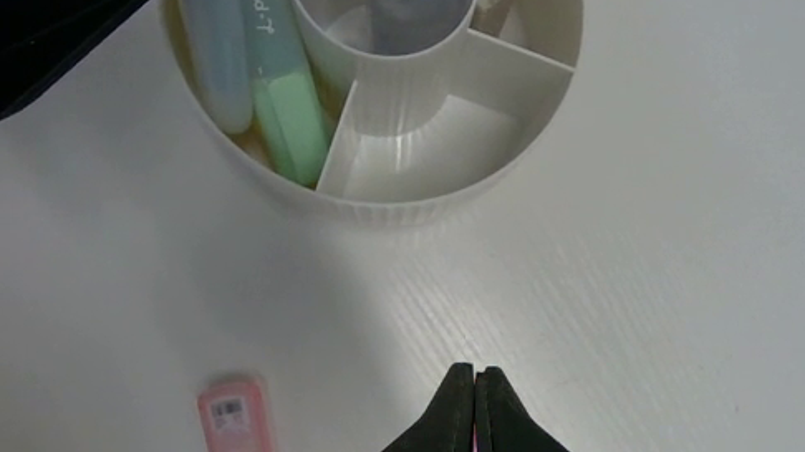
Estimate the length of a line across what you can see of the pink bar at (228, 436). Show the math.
Actual size ≈ 2.7 cm
Edges: (205, 441), (269, 429)
Size in the image = √((269 - 205)² + (441 - 429)²) = 65 px
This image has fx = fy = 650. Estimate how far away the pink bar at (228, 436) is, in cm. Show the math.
Depth = focal length × actual size / size in the image = 650 × 2.7 / 65 = 27.0 cm
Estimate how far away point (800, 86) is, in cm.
35.6
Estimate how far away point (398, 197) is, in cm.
31.6
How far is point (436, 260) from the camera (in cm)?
31.9
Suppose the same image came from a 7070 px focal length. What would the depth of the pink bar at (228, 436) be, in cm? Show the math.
Depth = focal length × actual size / size in the image = 7070 × 2.7 / 65 = 293.7 cm
